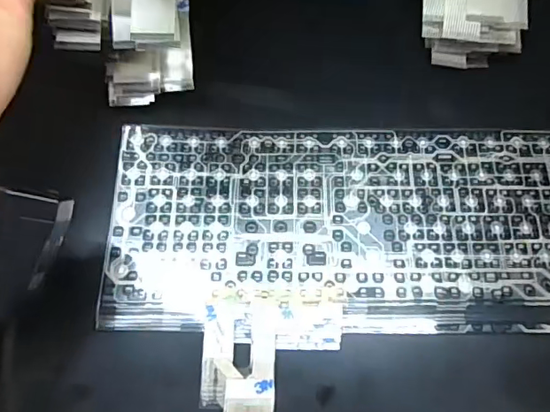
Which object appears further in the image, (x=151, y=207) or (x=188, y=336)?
(x=151, y=207)

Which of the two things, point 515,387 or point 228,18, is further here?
point 228,18

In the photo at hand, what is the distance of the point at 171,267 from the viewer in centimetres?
32.5

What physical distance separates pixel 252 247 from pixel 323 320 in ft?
0.21

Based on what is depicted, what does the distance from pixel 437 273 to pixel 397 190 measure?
2.40 inches

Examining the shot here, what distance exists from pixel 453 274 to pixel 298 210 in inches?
4.21

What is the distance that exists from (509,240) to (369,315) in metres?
0.10

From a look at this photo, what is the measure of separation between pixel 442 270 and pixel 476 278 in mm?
22

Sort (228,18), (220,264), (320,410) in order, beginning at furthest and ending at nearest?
(228,18) → (220,264) → (320,410)

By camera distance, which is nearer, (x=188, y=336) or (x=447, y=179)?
(x=188, y=336)

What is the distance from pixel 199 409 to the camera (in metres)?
0.30

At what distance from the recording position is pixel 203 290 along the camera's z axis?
0.32m

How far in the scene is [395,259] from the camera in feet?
1.05

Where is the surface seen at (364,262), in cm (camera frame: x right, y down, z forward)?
(5.7, 3.6, 32.2)

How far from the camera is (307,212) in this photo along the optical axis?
33.6cm

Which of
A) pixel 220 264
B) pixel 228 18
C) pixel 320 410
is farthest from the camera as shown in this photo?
pixel 228 18

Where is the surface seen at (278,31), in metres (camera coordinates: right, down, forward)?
(0.003, -0.139, 0.400)

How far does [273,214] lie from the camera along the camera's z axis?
0.34m

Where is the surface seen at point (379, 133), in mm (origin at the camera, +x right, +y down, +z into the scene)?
(74, -51, 356)

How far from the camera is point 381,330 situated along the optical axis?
0.31m

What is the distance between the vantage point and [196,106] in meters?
0.40

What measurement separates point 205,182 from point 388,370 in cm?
16.7

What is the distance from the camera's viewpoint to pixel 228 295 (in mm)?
316
